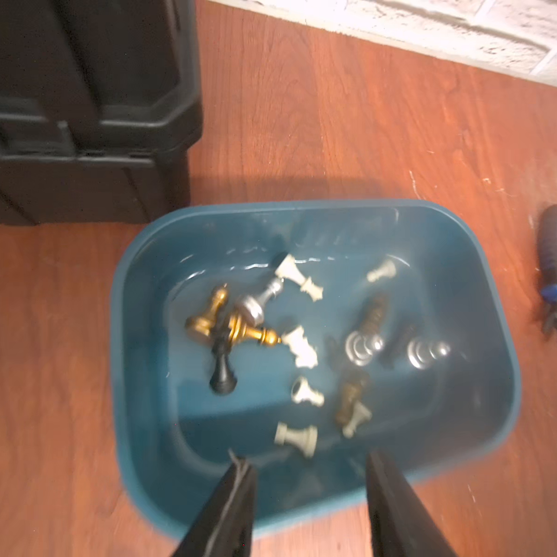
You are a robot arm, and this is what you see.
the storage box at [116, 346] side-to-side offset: Left: 10.0 cm.
